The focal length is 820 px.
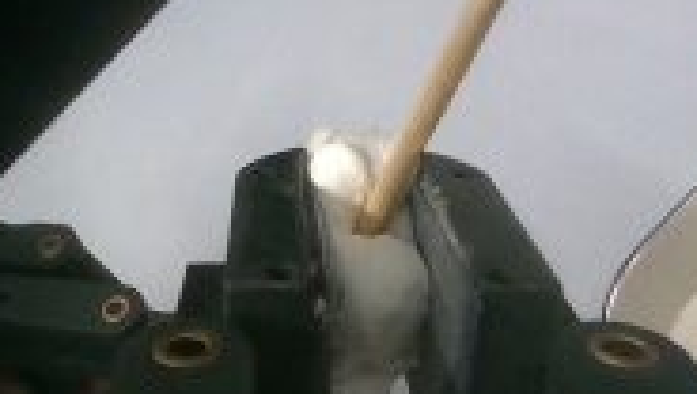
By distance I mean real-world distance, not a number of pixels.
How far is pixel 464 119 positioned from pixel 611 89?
0.155ft

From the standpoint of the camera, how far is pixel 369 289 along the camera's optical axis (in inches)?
3.63

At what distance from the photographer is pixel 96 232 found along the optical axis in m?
0.363

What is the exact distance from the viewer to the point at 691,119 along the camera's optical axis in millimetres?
223

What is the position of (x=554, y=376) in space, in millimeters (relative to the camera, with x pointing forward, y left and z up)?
(72, -17, -15)

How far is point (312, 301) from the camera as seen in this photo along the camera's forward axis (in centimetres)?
7.9

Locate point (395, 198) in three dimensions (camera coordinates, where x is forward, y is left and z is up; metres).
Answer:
(0.097, -0.005, 0.000)

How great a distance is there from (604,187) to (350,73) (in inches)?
4.75

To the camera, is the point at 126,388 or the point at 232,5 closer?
the point at 126,388

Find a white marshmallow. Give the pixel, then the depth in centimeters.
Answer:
[365,293], 9.2 centimeters

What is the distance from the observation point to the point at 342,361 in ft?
0.312

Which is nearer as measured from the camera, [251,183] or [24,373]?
[251,183]

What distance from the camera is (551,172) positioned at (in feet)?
0.782

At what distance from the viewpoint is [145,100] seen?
15.81 inches

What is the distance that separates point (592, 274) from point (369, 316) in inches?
5.38

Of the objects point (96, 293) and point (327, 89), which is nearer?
point (96, 293)

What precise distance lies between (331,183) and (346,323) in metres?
0.018

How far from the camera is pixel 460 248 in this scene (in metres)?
0.085
